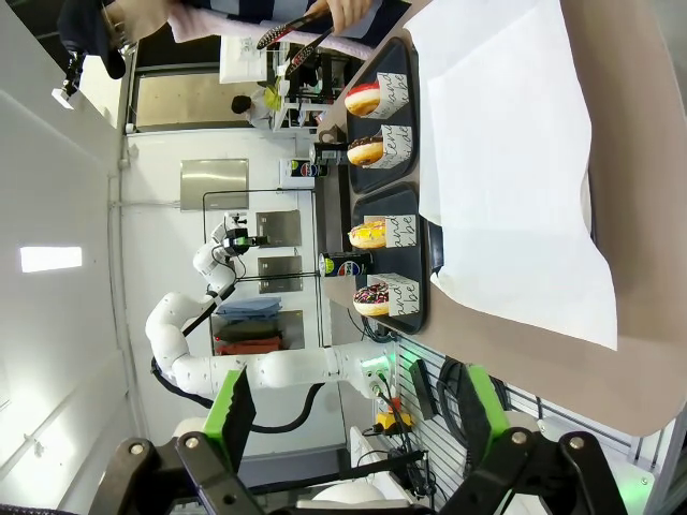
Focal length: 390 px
> Find the distance between pixel (162, 225) and the camera.
Roughly 3.99m
> Find the distance between pixel (101, 268) and the camera.
Roughly 3.29m
> Find the distance between pixel (269, 71) and the camera.
Roughly 2.79m
